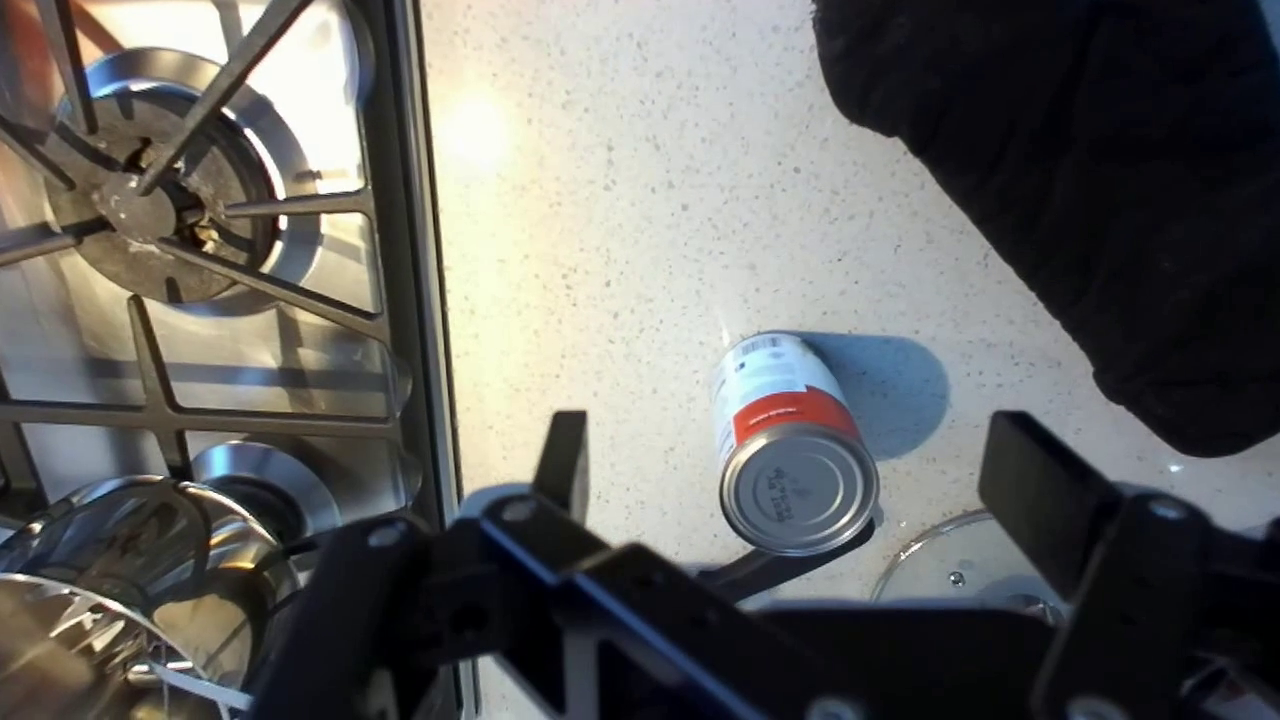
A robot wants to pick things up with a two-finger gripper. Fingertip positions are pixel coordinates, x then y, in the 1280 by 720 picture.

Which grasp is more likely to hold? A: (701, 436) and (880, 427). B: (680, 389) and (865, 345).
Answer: A

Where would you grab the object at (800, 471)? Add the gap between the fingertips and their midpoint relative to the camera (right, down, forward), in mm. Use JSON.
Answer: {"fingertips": [[702, 479], [879, 436]], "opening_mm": 90, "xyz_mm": [72, 48, 368]}

